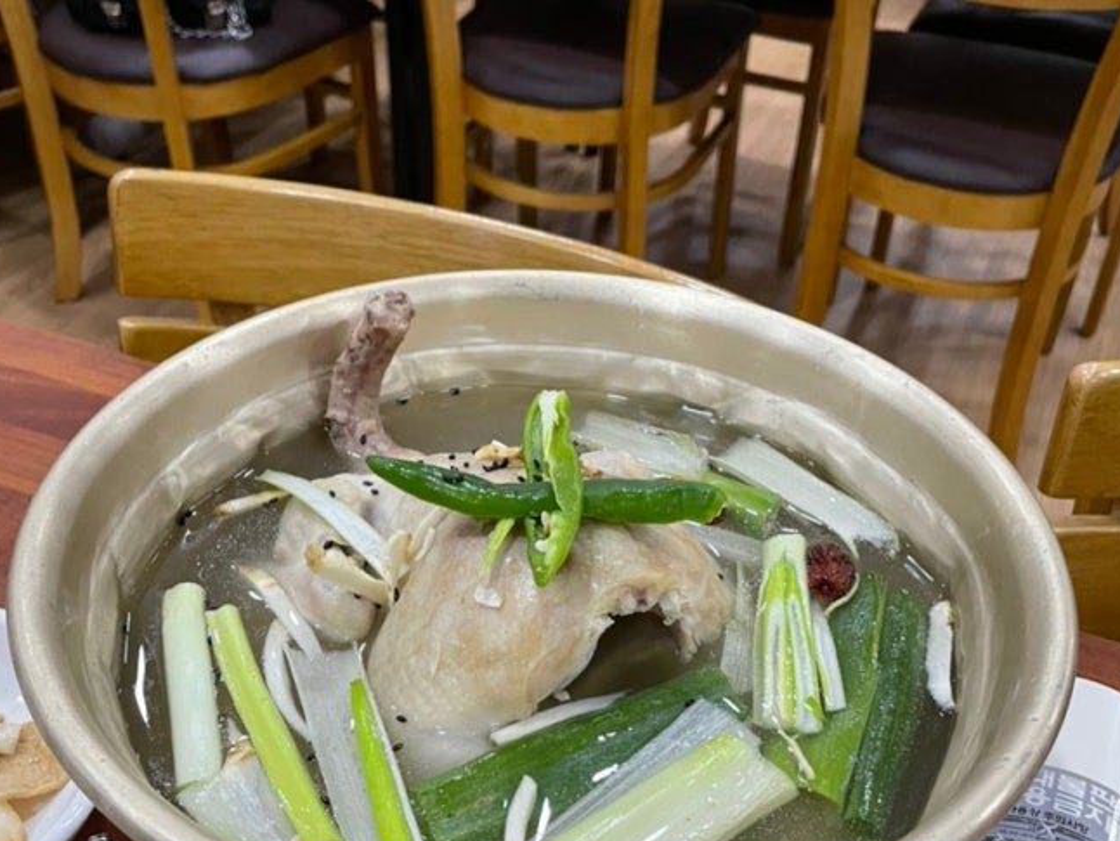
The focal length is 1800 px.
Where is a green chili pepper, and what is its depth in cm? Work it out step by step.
Position in the image: (543, 498)
Edge pixels: (370, 467), (720, 508)
Apparent size = √((720 − 370)² + (508 − 467)²) = 352 px
Actual size ≈ 11.2 cm
Distance from the camera = focal length × actual size / apparent size = 1800 × 11.2 / 352 = 57.3 cm
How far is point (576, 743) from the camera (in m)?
0.596
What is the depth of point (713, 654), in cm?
62.8
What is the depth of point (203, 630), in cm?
61.7
